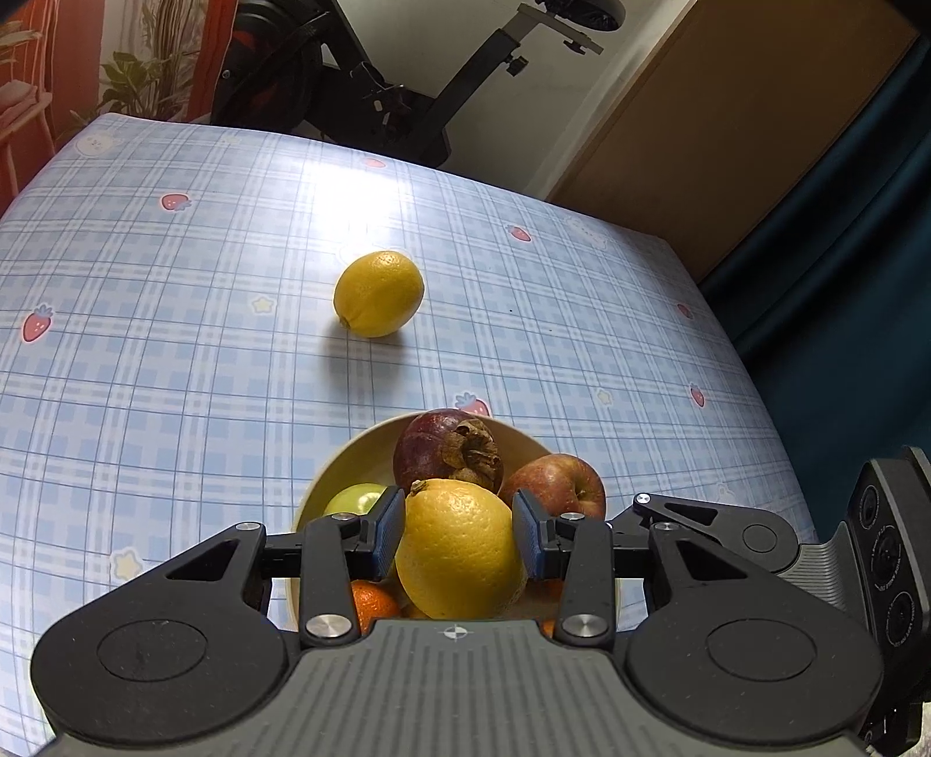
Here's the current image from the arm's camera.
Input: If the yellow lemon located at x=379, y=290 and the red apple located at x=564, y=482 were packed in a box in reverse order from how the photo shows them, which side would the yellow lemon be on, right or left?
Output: Right
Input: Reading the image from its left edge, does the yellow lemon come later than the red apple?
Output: No
